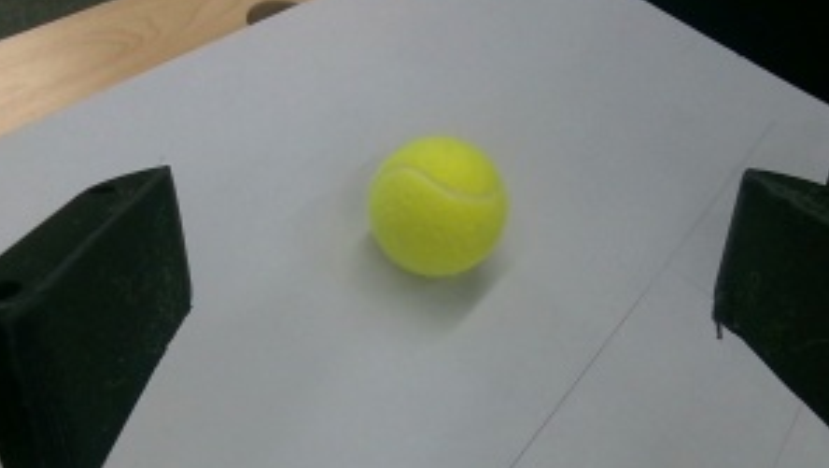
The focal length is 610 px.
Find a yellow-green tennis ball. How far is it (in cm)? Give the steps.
Pixel: (438, 191)
Opposite edges: (438, 138), (438, 276)
Size in the image = 276 − 138 = 138 px
Real size ≈ 6.3 cm
Distance = focal length × real size ÷ size in the image = 610 × 6.3 ÷ 138 = 27.8 cm
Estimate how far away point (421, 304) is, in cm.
29.7
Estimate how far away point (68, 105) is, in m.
0.366
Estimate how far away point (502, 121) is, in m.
0.389
